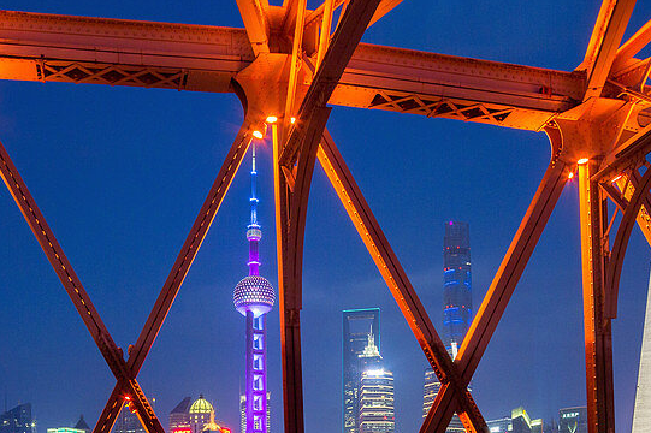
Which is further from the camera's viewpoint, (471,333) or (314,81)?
(471,333)

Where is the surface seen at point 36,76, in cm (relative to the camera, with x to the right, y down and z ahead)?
(-388, -189, 1196)

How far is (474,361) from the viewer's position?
12636mm

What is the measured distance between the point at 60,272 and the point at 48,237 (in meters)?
0.48

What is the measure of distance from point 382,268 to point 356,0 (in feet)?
15.4

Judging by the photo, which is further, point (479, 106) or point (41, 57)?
point (479, 106)

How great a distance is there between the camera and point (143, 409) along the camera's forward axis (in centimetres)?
1130

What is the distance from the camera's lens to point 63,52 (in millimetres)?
11444

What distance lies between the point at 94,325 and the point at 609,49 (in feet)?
25.7

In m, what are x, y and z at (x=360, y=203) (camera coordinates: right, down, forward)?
(0.46, -0.17, 12.52)

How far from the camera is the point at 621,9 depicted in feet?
39.9

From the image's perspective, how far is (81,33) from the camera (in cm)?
1151

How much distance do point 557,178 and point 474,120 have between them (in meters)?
1.54

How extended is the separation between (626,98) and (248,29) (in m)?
5.67

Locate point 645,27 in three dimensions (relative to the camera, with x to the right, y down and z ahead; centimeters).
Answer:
(436, -260, 1316)

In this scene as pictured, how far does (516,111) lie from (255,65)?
162 inches

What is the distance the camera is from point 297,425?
11.6 meters

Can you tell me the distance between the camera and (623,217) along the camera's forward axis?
42.4 ft

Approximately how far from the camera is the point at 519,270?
43.5 feet

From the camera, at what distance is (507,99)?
44.4 feet

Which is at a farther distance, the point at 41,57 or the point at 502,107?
the point at 502,107
